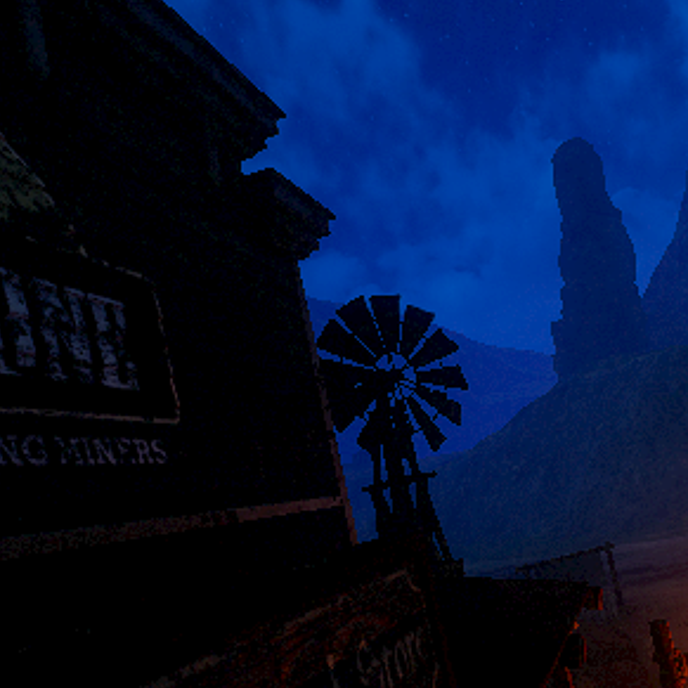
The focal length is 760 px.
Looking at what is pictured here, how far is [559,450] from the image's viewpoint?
64.5 metres

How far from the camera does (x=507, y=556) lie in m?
51.9

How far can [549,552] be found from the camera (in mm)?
47965

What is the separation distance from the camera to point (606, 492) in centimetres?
5035

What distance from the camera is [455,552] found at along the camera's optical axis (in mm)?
63273

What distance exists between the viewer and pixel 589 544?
150 ft

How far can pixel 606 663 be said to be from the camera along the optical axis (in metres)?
13.1

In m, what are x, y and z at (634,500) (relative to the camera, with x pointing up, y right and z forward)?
(-10.53, 19.64, 47.52)

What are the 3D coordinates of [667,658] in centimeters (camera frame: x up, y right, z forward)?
(-265, 271, 571)

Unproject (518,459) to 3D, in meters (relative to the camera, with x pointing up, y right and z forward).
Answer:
(-11.15, 16.84, 69.74)

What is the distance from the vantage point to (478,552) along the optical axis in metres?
60.2

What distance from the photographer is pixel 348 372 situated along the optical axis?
484 inches

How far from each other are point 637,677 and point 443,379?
6774 mm

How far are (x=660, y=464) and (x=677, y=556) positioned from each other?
17530 millimetres
